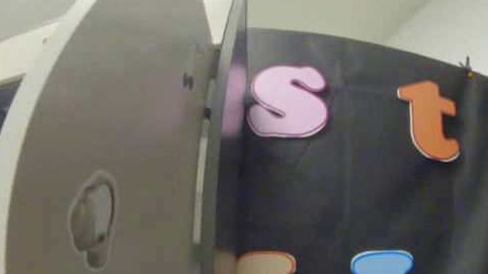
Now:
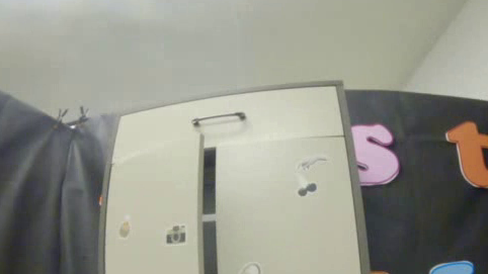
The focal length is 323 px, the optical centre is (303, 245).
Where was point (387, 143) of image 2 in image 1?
[316, 89]
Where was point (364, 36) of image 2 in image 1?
[332, 0]
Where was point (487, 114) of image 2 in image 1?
[454, 79]
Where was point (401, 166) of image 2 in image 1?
[330, 119]
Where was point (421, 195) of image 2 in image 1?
[353, 159]
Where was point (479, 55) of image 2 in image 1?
[456, 28]
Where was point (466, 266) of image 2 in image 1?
[402, 257]
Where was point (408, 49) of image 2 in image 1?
[379, 19]
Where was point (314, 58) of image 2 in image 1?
[272, 17]
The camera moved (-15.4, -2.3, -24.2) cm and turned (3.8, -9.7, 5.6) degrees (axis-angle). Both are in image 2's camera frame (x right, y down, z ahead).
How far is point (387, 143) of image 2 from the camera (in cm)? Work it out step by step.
Same point in image 1: (316, 89)
Lens distortion: too large to triangulate
Depth by eye ≈ 99.1 cm
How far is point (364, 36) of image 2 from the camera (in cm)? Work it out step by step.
Same point in image 1: (332, 0)
Lens distortion: too large to triangulate
Depth by eye ≈ 178.0 cm
